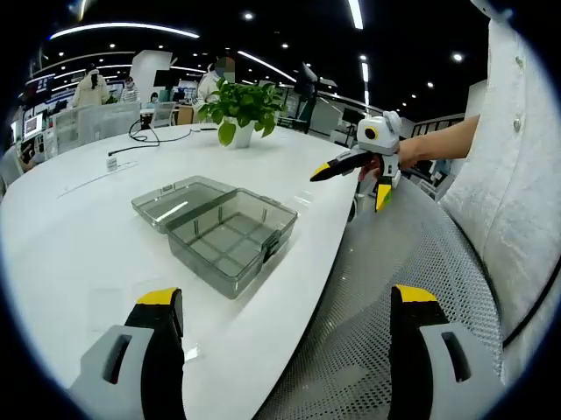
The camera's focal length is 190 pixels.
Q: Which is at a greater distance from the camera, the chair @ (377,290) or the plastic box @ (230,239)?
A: The plastic box.
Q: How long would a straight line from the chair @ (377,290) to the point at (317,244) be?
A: Around 14.3 centimeters.
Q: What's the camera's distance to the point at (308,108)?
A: Around 189.0 centimeters.
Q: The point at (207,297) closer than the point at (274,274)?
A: Yep.
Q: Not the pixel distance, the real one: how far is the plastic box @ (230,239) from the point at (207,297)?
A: Around 10.5 centimeters.
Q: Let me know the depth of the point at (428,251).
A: Around 15.6 centimeters.
